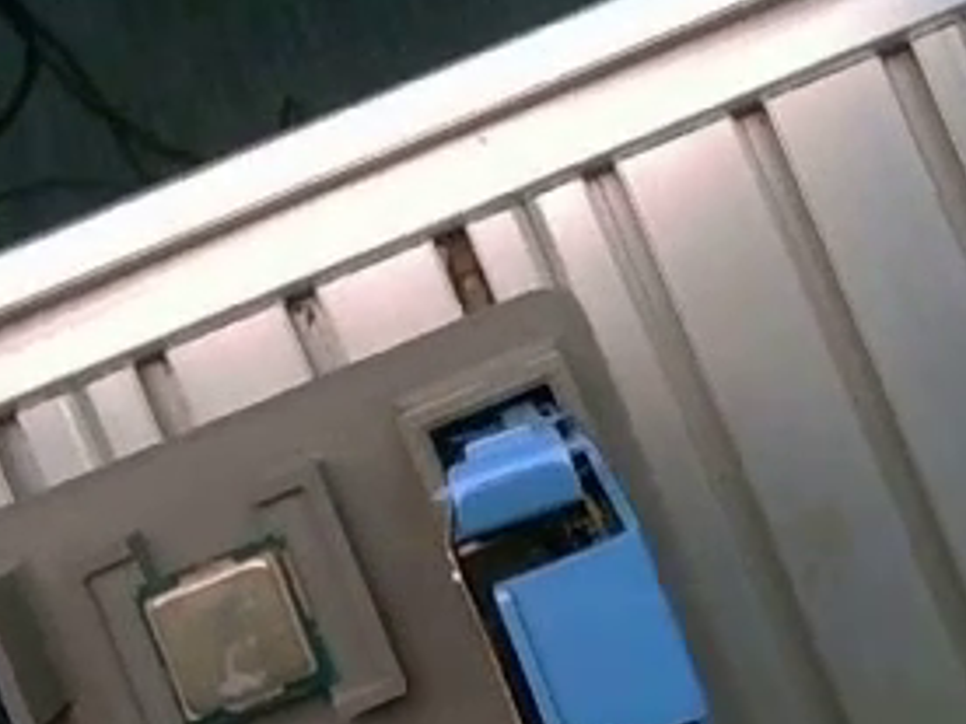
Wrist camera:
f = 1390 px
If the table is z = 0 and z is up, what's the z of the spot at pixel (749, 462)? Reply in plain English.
It's 0.000 meters up.
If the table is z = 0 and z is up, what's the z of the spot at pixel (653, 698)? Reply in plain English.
Its height is 0.159 meters.
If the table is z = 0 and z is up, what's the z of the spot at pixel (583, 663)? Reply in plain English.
Its height is 0.159 meters.
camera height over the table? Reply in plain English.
It's 0.343 meters up.
